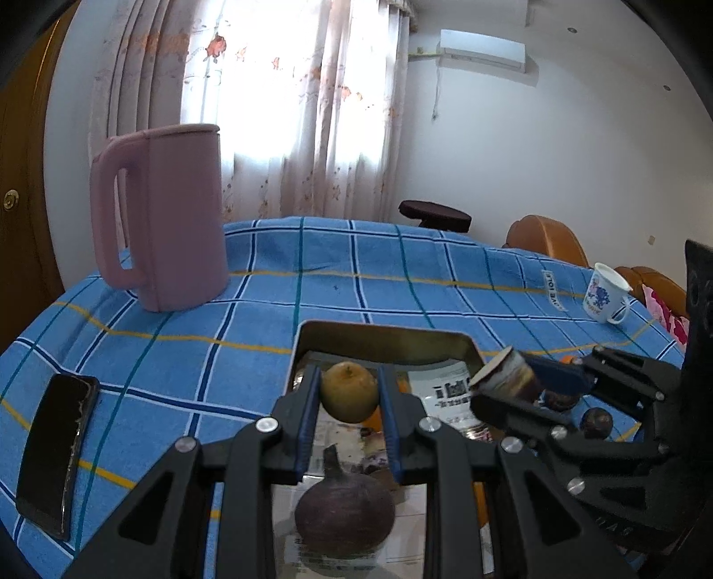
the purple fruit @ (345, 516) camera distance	9 centimeters
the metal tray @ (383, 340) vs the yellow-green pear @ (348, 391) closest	the yellow-green pear
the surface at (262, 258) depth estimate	39 centimeters
